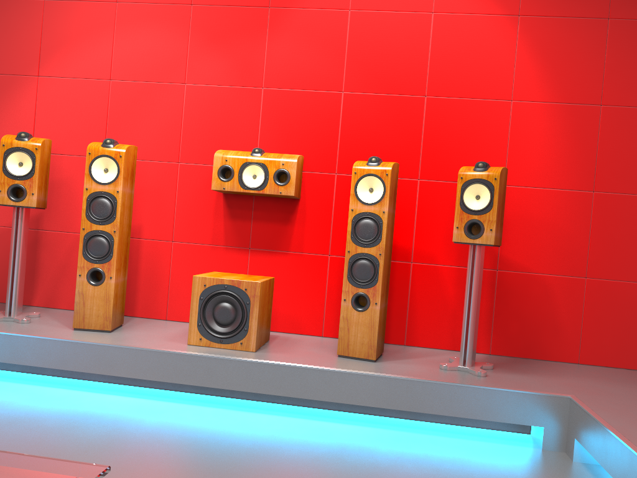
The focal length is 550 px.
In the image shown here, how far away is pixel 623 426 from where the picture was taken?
2.08 m

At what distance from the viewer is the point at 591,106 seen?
319 cm

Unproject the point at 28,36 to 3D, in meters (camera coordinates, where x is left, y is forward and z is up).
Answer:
(1.90, 3.61, 1.33)

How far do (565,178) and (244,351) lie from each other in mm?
2070

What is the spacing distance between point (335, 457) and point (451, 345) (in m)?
1.33

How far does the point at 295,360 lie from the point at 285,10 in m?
2.13

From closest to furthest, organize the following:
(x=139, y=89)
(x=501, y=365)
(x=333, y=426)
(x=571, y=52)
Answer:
(x=333, y=426), (x=501, y=365), (x=571, y=52), (x=139, y=89)

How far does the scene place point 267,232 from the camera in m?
3.42

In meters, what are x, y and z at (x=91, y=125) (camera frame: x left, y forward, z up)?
(1.46, 3.56, 0.73)

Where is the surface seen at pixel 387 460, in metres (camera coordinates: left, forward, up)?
(-0.28, 2.19, -0.88)

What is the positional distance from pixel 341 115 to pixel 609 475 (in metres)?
2.30

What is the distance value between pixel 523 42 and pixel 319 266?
5.86ft

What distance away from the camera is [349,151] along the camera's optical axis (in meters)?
3.35

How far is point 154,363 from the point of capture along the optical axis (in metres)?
2.68

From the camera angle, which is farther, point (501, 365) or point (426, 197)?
point (426, 197)

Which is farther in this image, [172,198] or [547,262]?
[172,198]

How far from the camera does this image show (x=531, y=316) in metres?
3.23

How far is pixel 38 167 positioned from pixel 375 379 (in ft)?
7.05

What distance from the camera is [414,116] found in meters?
3.31

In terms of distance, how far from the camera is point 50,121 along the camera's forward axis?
359 cm

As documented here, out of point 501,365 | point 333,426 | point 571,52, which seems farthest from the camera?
point 571,52

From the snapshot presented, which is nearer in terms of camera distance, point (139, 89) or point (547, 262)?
point (547, 262)

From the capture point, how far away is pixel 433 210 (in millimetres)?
3294
